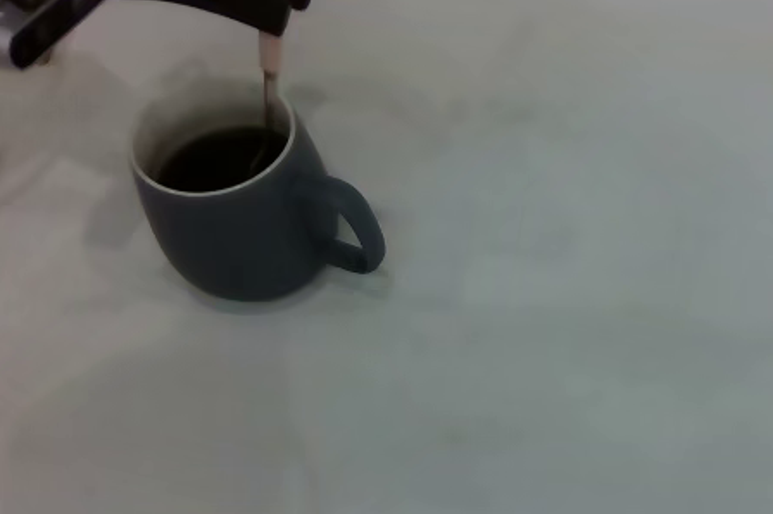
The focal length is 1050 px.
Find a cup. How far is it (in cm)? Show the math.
Location: (254, 238)
Edges: (157, 239), (319, 158)
Size in the image = sqrt((319 - 157)^2 + (239 - 158)^2) = 181 px
Actual size ≈ 9.8 cm
Depth = focal length * actual size / size in the image = 1050 * 9.8 / 181 = 56.9 cm
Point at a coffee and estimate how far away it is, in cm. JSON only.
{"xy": [226, 157], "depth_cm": 56.7}
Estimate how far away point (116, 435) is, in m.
0.54
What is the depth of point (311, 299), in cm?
58.5
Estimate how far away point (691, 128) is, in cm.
65.5
